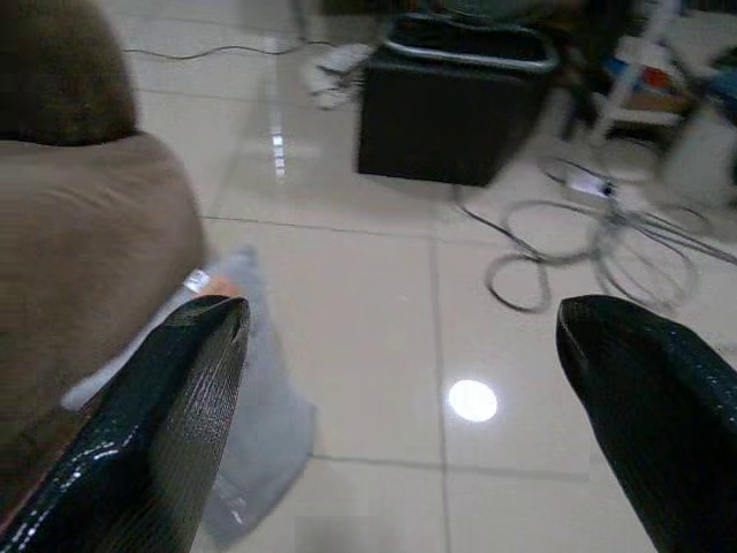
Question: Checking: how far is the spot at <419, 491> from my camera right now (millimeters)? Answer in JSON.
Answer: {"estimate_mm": 769}

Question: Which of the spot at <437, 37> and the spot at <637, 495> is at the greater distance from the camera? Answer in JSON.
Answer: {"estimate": "spot at <437, 37>"}

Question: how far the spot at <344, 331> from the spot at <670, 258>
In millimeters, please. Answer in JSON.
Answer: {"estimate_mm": 803}

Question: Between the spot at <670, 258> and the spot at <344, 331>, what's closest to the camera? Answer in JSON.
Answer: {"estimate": "spot at <344, 331>"}

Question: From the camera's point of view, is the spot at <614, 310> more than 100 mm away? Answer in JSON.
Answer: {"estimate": false}

